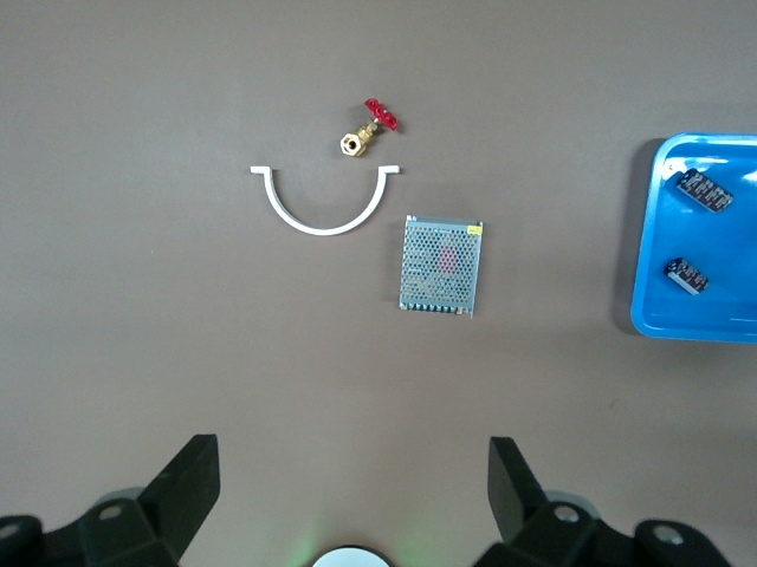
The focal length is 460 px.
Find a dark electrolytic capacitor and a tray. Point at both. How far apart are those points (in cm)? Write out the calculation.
Dark electrolytic capacitor: at (694, 183), depth ~ 57.3 cm
Tray: at (716, 241), depth ~ 60.8 cm
Difference across the image ~ 8.7 cm
Depth difference = 60.8 - 57.3 = 3.5 cm
Straight-line distance = sqrt(difference across the image**2 + depth difference**2) = sqrt(8.7**2 + 3.5**2) = 9.4 cm
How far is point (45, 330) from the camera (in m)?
0.695
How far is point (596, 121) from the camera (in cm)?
59.1
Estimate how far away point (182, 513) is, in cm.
12.5
